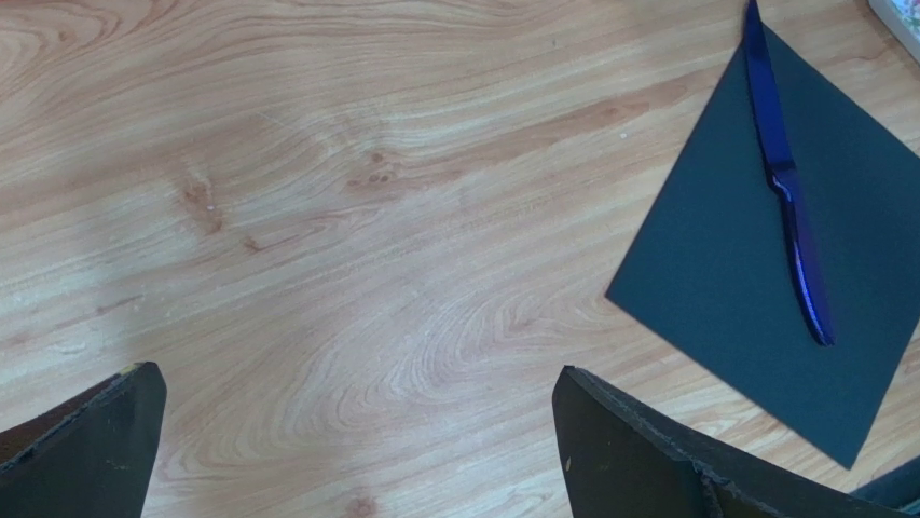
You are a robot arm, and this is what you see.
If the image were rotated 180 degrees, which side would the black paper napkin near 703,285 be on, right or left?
left

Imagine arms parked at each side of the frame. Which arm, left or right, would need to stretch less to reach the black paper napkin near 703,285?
right

